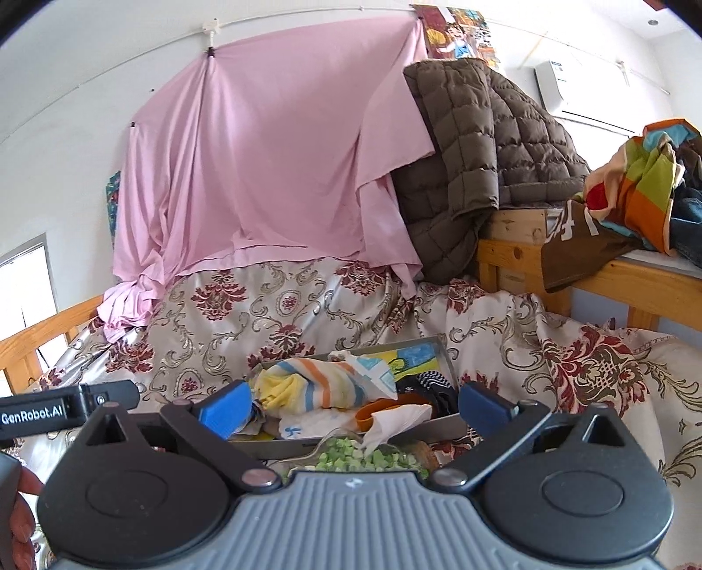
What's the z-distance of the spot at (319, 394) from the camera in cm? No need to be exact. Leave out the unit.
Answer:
40
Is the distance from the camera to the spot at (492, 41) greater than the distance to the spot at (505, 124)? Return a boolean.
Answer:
True
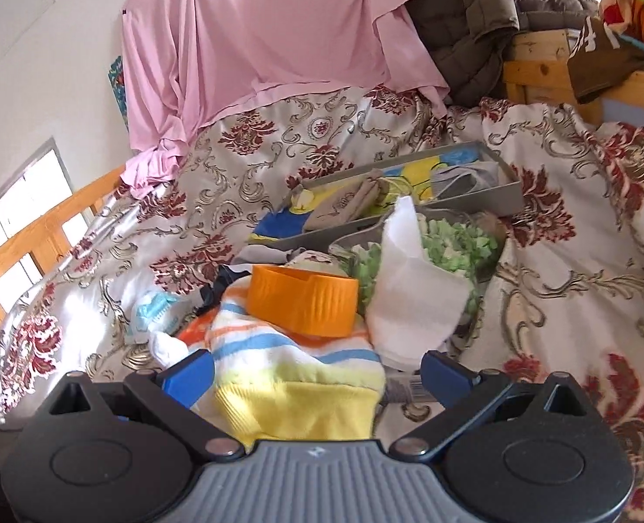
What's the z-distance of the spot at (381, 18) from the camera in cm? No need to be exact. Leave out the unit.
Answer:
68
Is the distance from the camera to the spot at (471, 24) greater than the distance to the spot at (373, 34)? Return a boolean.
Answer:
False
